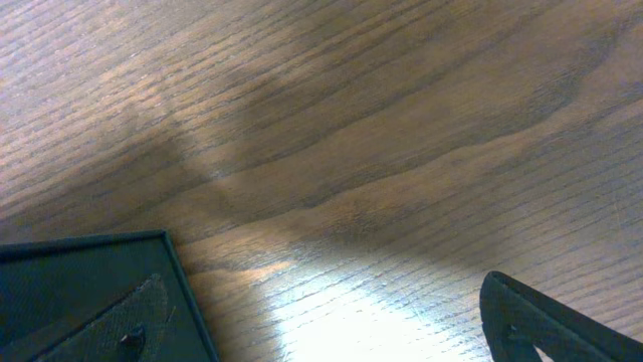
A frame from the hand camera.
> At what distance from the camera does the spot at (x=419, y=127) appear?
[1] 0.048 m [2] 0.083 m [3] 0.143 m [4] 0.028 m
3
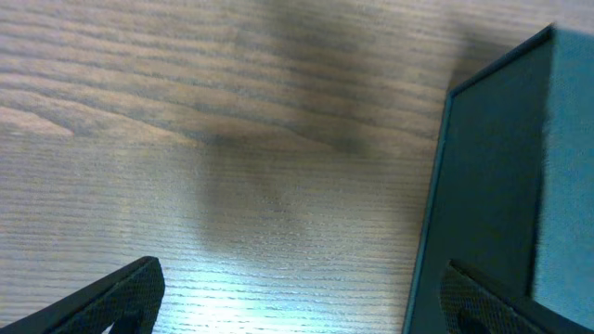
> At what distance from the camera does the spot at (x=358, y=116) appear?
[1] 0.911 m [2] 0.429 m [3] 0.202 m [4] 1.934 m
3
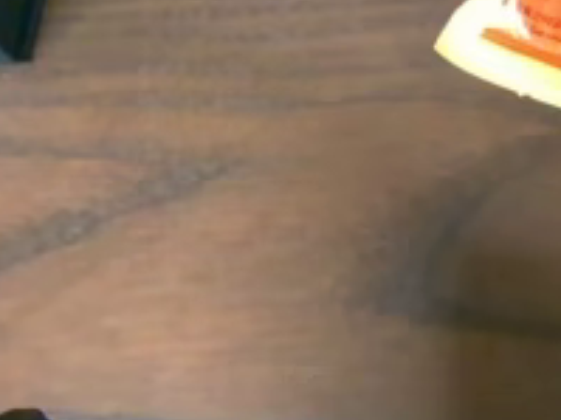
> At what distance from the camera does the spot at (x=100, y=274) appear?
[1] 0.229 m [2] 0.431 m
1
